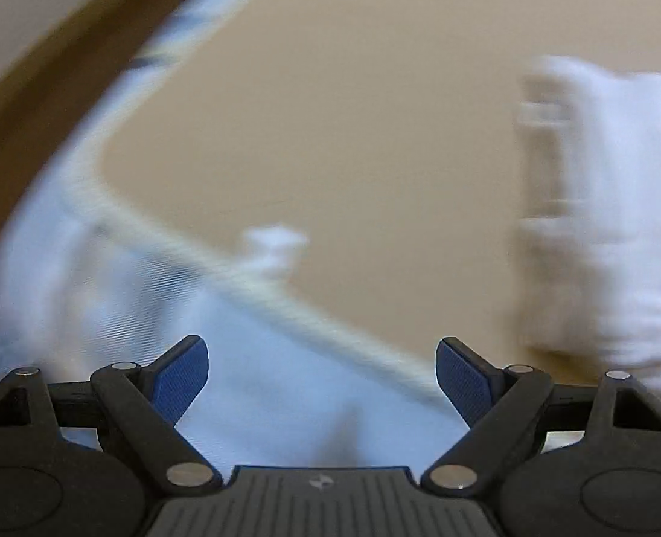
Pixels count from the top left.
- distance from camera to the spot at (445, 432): 22.7 centimeters.
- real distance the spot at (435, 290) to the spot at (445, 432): 8.1 centimeters.
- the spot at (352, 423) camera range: 22.6 centimeters.
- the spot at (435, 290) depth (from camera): 25.4 centimeters.
